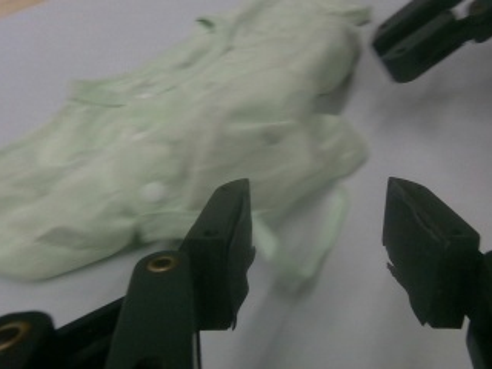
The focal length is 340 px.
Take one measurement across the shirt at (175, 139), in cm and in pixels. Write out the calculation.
Real size ≈ 18.8 cm
Edge pixels: (24, 135), (364, 146)
Size in the image = √((364 − 24)² + (146 − 135)²) = 340 px
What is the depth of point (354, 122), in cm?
19.4
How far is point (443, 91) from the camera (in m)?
0.215
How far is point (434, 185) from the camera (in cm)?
16.9
